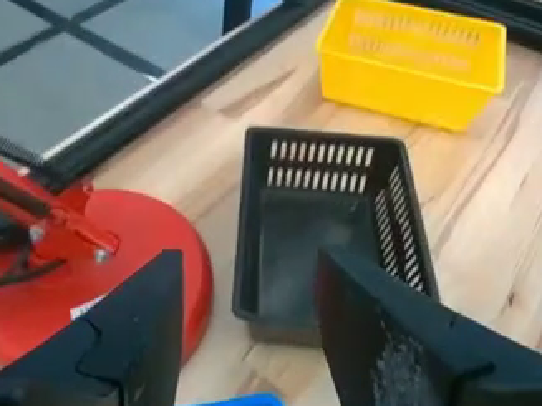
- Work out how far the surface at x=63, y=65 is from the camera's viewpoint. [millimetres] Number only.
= 1927
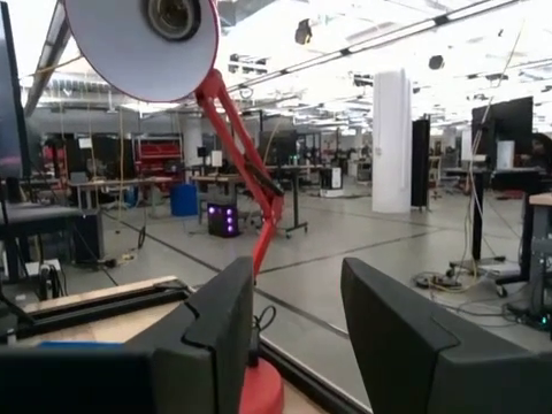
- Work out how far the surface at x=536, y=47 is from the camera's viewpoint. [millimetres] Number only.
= 5114
